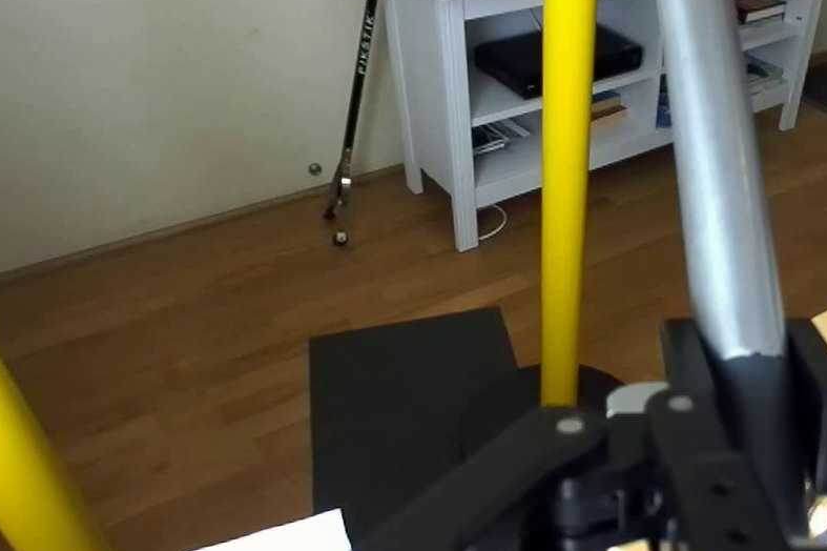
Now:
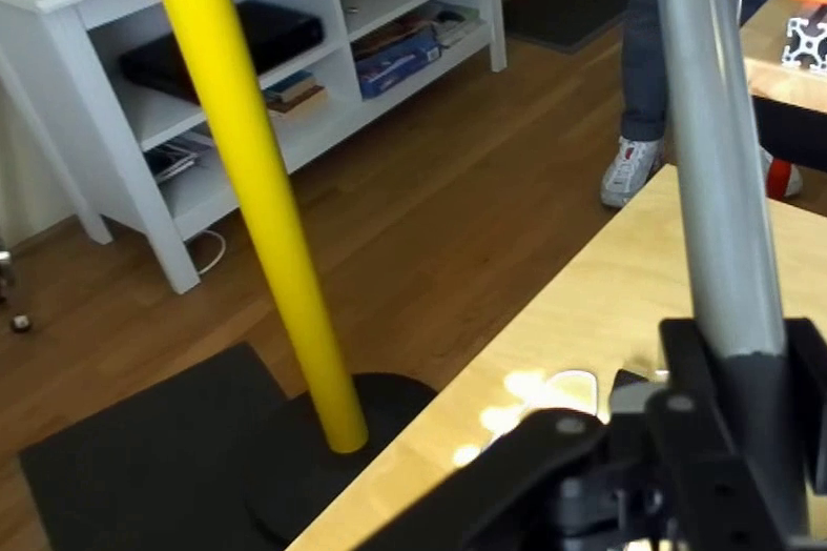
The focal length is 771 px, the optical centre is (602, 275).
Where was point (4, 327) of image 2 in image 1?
[328, 238]
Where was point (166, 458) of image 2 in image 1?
[411, 382]
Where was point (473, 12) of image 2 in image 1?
[778, 70]
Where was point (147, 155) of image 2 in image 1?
[473, 130]
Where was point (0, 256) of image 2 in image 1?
[344, 181]
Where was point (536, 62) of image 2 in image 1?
[823, 130]
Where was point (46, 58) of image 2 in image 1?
[429, 35]
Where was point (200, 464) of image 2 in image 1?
[434, 395]
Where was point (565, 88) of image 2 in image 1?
out of view
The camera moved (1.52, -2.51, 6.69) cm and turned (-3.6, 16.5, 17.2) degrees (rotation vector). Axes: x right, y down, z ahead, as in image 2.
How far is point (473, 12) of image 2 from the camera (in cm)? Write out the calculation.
Match in image 1: (778, 70)
Lens distortion: small
With the camera's turn undone = (778, 70) rotated by (3.6, -16.5, -17.2) degrees = (481, 10)
Shift in x = 481 - 473 = 8 px, too small to triangulate
Depth ~ 221.6 cm
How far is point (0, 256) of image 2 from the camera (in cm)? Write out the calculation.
Match in image 1: (344, 181)
Lens distortion: small
With the camera's turn undone = (344, 181) rotated by (3.6, -16.5, -17.2) degrees = (34, 244)
Shift in x = 34 - 0 = 34 px
Pixels from centre = 34 - 602 = -568 px
Depth = (focal length * move right - pixels from centre * move ahead) / shift = (771 * 1.52 - (-568) * 6.69) / 34 = (1171.92 - (-3799.92)) / 34 = 4971.84 / 34 = 146.2 cm
